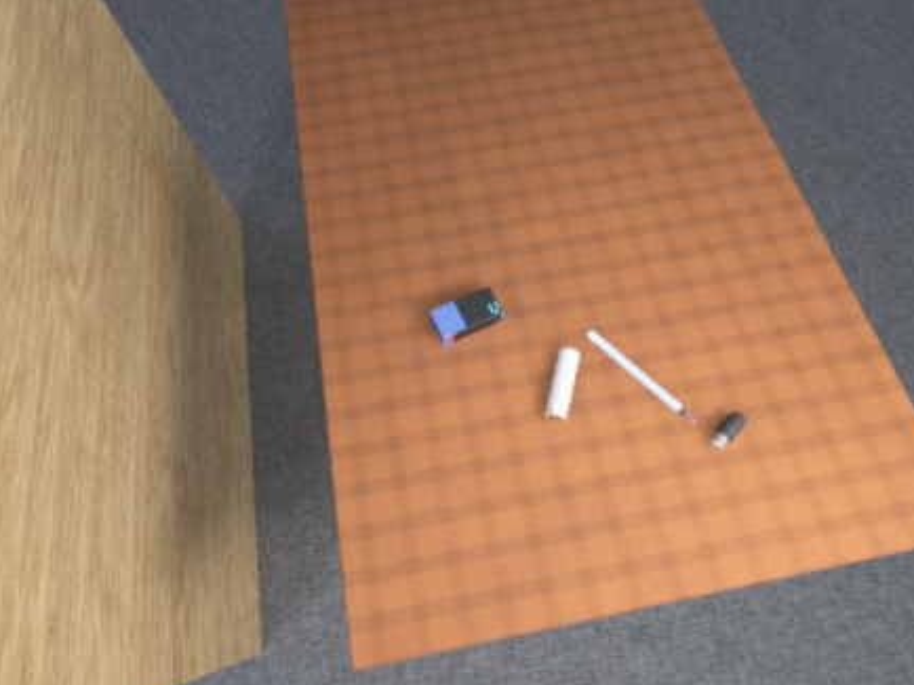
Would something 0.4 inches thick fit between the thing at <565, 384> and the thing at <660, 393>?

yep

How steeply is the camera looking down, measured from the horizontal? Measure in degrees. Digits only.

68

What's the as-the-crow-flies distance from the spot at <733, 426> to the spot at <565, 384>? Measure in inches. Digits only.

5.9

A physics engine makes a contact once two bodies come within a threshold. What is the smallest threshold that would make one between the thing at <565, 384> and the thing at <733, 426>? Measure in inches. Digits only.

5.0

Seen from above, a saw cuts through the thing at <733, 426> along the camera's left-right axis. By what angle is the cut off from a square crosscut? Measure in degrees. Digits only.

47

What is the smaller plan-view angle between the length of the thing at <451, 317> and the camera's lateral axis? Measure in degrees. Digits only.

25

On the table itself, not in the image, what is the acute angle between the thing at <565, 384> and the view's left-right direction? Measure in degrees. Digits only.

74

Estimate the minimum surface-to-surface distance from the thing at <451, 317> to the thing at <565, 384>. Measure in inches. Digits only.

2.5

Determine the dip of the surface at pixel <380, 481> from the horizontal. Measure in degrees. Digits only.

0

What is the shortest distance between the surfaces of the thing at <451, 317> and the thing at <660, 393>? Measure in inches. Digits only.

3.2

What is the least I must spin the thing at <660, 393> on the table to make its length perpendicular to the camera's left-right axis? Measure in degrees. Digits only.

44

